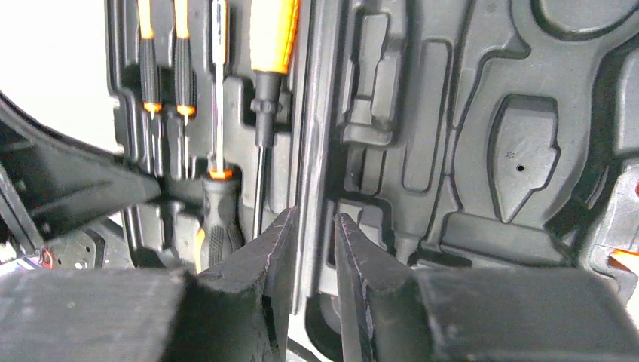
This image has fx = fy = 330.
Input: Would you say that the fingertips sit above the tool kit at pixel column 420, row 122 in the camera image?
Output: No.
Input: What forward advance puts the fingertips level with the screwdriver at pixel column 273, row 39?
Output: 8.8 cm.
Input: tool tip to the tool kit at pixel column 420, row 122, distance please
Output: 7.6 cm.
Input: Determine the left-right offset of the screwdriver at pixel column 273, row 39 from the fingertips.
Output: 2.3 cm to the left.
